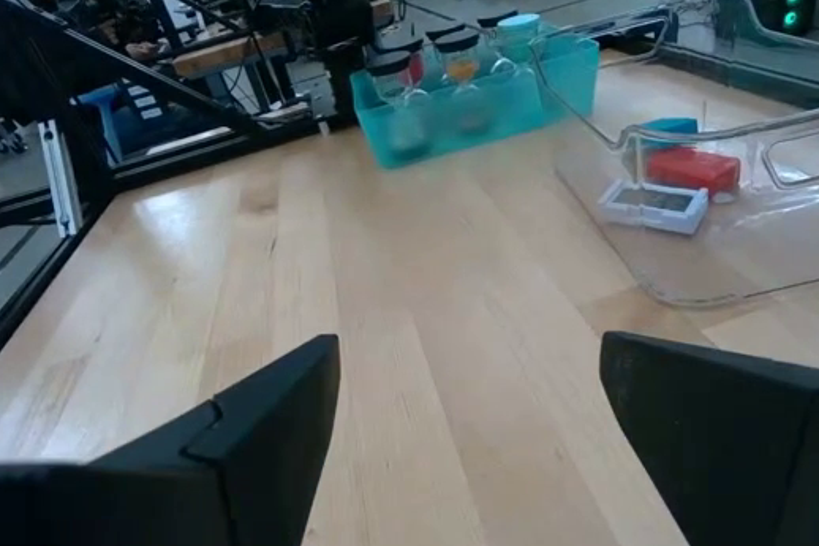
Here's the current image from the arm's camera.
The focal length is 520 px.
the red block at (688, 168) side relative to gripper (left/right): right
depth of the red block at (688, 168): 37.1 cm
